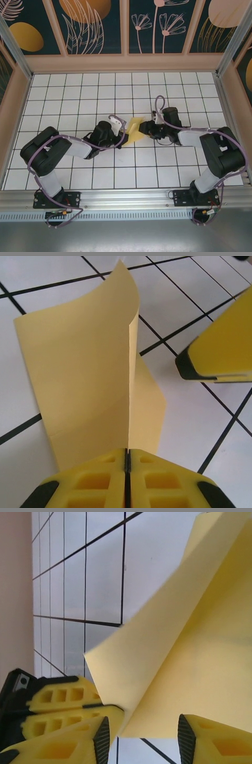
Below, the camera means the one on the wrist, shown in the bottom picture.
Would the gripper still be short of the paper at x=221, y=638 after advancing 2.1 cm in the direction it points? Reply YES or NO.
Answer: YES.
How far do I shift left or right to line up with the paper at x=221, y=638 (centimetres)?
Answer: 4.6 cm to the right.
